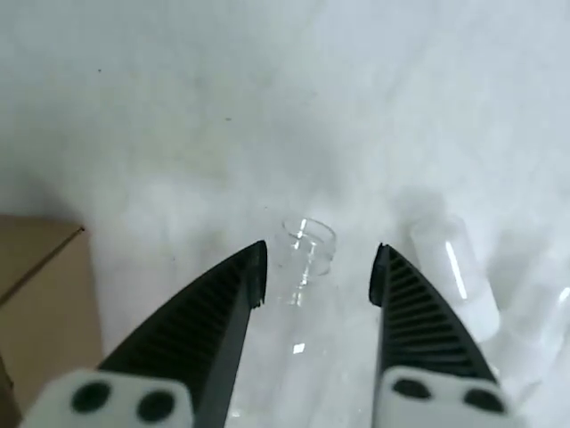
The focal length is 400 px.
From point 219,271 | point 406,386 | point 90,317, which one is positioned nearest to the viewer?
point 406,386

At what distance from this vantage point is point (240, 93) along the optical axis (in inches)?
5.06

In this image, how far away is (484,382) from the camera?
0.264ft

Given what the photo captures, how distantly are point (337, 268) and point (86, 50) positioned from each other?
4.39 inches

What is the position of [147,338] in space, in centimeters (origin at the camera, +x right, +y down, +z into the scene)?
(-3.4, 2.9, 9.3)

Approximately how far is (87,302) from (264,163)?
8.7 centimetres

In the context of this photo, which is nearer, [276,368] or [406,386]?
[406,386]

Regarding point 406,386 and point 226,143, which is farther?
point 226,143

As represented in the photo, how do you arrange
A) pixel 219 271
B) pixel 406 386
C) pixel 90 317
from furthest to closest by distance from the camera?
pixel 90 317
pixel 219 271
pixel 406 386

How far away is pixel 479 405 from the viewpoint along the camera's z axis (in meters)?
0.076

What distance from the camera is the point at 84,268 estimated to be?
0.147m

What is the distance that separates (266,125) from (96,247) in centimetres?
7.8

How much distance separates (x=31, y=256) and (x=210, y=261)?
0.057 m

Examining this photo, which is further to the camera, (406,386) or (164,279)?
(164,279)

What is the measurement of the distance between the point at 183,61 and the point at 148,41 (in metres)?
0.012

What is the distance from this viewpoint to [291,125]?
133 millimetres

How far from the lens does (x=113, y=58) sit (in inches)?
4.87

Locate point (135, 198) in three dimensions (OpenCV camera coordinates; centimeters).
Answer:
(-5.5, -0.6, 14.1)

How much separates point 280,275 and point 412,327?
2.67 inches

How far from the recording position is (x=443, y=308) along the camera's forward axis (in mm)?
101

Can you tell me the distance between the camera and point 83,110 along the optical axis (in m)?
0.130

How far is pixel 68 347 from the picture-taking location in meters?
0.144

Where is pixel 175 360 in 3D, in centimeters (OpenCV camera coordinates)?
(-2.6, 3.2, 8.8)
